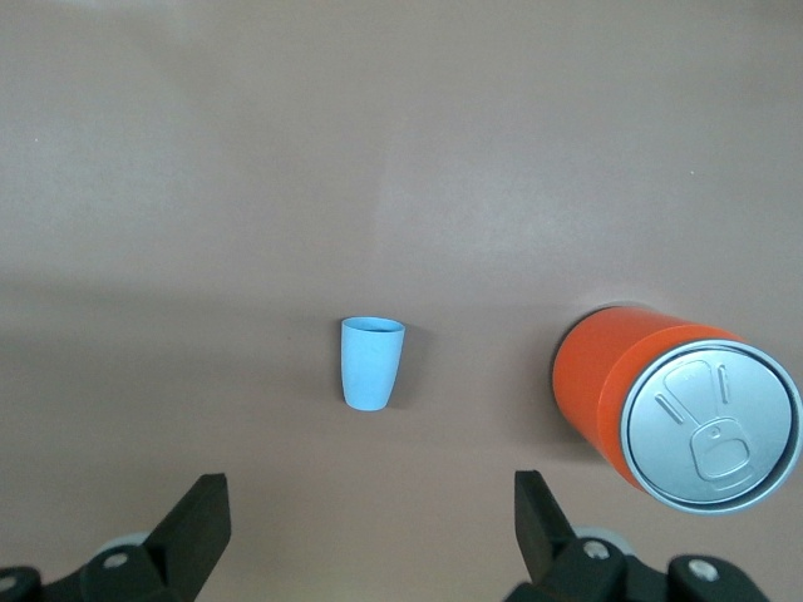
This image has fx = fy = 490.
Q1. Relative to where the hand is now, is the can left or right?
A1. right

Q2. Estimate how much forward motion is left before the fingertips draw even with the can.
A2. 0.265 m

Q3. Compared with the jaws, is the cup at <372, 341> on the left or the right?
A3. left

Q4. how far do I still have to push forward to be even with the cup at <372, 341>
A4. 0.415 m

